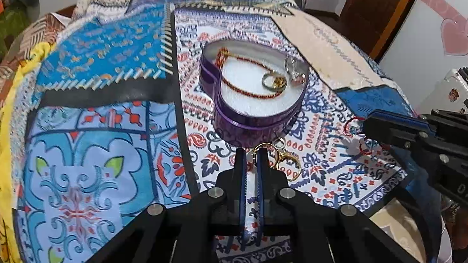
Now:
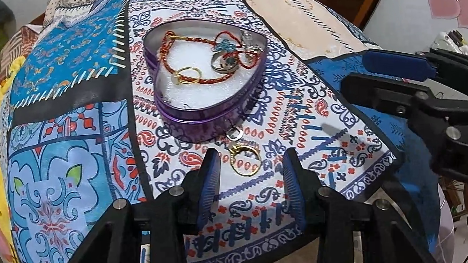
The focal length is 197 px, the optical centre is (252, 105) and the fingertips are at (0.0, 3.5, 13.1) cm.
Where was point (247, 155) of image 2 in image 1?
[289, 163]
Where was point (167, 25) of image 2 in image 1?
[217, 41]
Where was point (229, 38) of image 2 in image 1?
[274, 63]
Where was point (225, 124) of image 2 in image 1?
[271, 135]
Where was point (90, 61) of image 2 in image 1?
[138, 61]
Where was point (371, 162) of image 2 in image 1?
[387, 177]
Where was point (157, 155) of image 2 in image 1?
[206, 156]
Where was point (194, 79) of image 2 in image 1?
[249, 93]
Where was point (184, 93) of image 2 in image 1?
[241, 103]
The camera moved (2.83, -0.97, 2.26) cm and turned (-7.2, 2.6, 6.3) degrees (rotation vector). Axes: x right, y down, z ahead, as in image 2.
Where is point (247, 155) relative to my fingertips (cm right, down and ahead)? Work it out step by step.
Same point in image 1: (289, 163)
Lens distortion: small
Corrected for the turn = (289, 163) rotated by (7.2, -2.6, -6.3) degrees = (284, 133)
Shift in x = 284 - 247 = 37 px
Pixels from centre = 284 - 252 = 32 px
Depth = (focal length × move right - pixels from centre × move ahead) / shift = (197 × 2.83 - 32 × 2.26) / 37 = (557.51 - 72.32) / 37 = 485.19 / 37 = 13.1 cm
Right of the camera = (x - centre x) × depth / focal length = (247 - 252) × 13.1 / 197 = -0.3 cm
Down from the camera = (y - centre y) × depth / focal length = (155 - 105) × 13.1 / 197 = 3.3 cm
Offset = (right, down, depth) - fingertips = (-0.3, 3.3, 13.1) - (0.0, 3.5, 13.1) = (-0.3, -0.2, 0.0) cm
If I closed now, would that point be between the fingertips? yes
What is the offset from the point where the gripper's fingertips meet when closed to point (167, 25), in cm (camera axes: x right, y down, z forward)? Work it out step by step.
Same point in image 1: (217, 41)
Lens distortion: too large to triangulate
Depth ≈ 14.8 cm
Right of the camera ≈ -7.3 cm
Down from the camera ≈ -6.9 cm
Offset = (right, down, depth) - fingertips = (-7.3, -6.9, 14.8) - (0.0, 3.5, 13.1) = (-7.3, -10.4, 1.7) cm
If I closed now, would that point be between the fingertips? no
